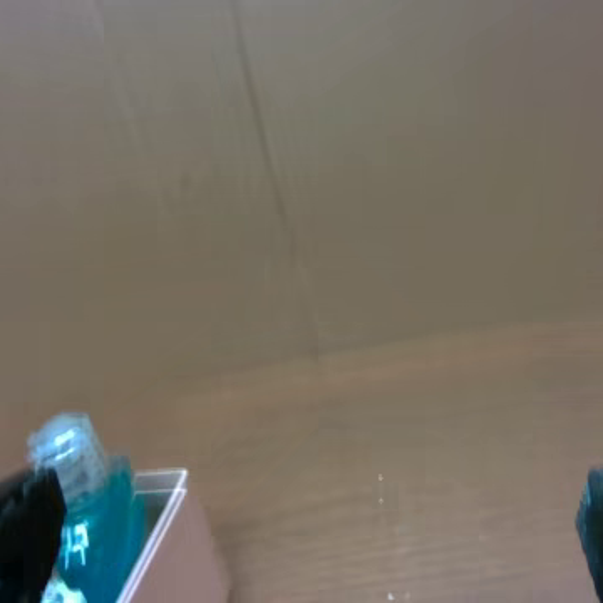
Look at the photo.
[request] how much further does the gripper need to advance to be level with the teal translucent bottle
No need to be exact. Write numbers in words.
[reply] Thirteen centimetres
[request] Lateral offset direction of the teal translucent bottle relative to the TCP: left or right?
[reply] Left
[request] In the wrist camera, up or down from the end effector centerline, how far is the teal translucent bottle? No need to be exact. Write numbers in words.
[reply] Fifteen centimetres down
